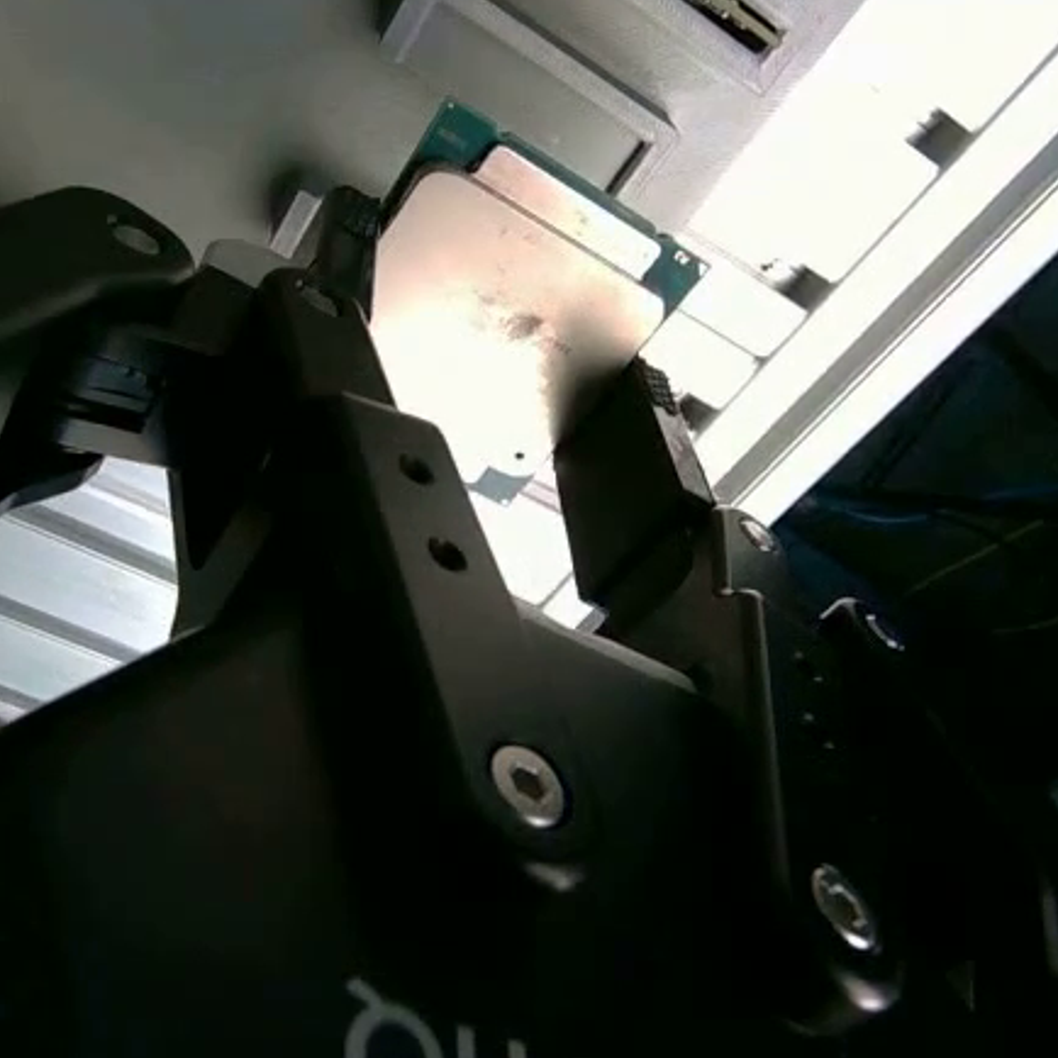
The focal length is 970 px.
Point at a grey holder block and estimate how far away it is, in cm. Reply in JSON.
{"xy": [471, 47], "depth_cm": 17.4}
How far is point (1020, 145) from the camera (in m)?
0.202
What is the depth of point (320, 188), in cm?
20.2
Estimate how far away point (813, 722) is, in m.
0.094
